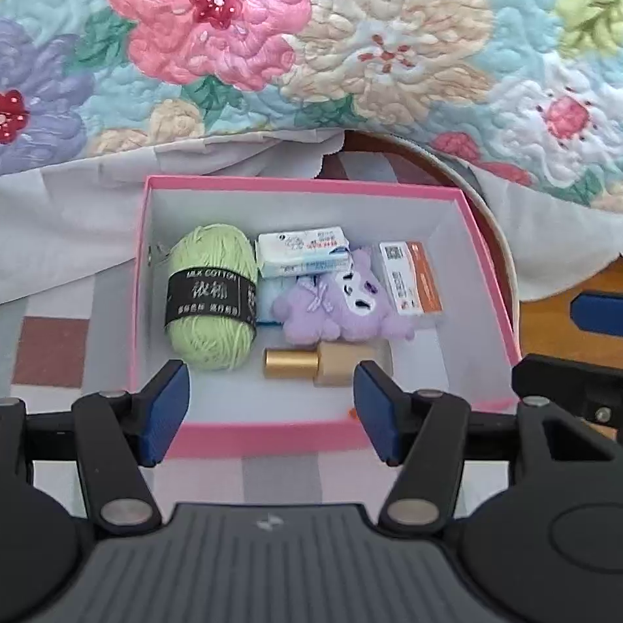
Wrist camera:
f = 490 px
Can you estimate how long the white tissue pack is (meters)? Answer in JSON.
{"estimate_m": 0.074}
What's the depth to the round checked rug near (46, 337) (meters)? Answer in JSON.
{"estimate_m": 0.368}
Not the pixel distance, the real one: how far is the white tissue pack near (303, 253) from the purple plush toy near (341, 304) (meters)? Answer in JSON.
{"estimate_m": 0.050}
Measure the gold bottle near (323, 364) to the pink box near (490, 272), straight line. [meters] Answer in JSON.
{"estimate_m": 0.143}
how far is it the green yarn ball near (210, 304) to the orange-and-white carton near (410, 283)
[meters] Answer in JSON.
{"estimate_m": 0.175}
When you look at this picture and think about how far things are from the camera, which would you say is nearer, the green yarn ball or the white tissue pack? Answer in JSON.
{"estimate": "green yarn ball"}
